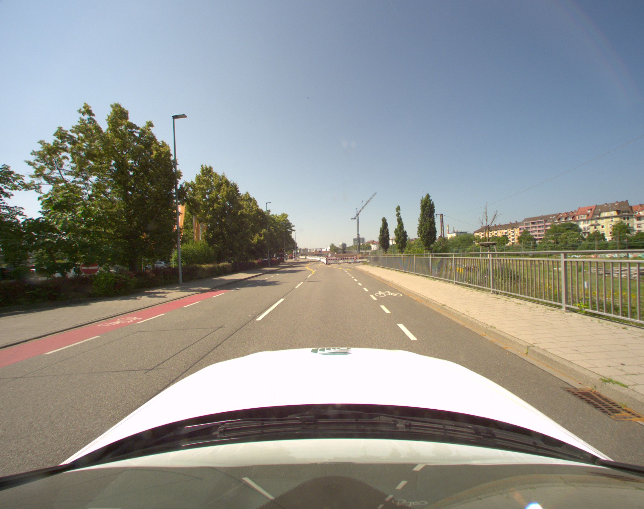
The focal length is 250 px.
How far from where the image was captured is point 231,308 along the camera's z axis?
7.84 meters

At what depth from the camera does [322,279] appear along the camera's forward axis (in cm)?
1589

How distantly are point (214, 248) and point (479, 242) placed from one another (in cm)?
2303

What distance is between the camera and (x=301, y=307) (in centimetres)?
740

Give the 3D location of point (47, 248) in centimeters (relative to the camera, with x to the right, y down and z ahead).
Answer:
(-1102, -24, 1013)

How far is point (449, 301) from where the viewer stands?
275 inches

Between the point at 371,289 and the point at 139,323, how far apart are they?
8.22m

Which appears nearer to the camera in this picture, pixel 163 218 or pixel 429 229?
pixel 163 218

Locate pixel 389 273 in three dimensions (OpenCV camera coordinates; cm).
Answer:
(472, 133, 1709)

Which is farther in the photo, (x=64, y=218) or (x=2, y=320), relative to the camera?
(x=64, y=218)

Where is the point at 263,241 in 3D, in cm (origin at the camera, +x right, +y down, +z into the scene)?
(-874, -195, 3691)

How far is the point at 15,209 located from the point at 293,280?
50.0ft

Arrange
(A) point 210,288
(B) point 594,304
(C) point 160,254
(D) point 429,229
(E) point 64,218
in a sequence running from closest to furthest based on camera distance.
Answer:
(B) point 594,304
(E) point 64,218
(A) point 210,288
(C) point 160,254
(D) point 429,229

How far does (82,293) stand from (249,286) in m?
6.82

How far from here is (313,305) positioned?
759cm

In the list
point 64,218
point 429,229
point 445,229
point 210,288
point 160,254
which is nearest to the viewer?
point 64,218

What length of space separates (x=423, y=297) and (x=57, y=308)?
12.6 metres

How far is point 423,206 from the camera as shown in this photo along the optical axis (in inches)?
696

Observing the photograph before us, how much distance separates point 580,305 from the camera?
193 inches

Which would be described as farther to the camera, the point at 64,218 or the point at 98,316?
the point at 64,218

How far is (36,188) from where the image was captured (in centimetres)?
1325

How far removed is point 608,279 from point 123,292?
52.3 feet

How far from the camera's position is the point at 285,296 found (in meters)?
9.47
